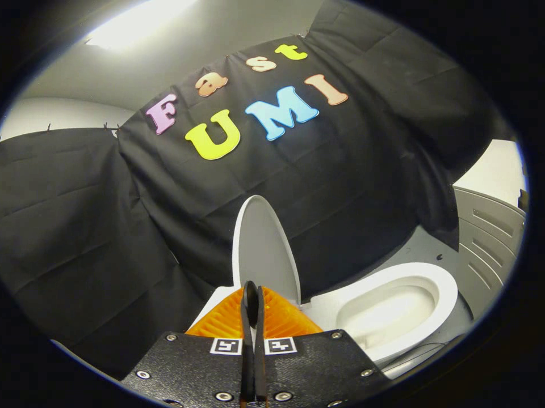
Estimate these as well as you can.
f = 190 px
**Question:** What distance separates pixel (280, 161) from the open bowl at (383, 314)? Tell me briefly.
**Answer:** About 92.0 cm.

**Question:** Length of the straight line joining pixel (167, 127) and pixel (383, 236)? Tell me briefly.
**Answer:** About 163.6 cm apart.

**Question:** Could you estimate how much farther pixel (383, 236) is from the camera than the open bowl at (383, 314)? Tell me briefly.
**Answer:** 77.6 cm behind.

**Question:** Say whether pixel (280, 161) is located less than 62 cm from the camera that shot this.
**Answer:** Nope

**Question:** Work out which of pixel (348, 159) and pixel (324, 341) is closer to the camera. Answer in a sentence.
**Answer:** That's pixel (324, 341).

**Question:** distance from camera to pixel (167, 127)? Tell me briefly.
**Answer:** Estimated at 94.9 cm.

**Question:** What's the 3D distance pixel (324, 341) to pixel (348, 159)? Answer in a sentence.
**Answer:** The distance is about 109.8 cm.

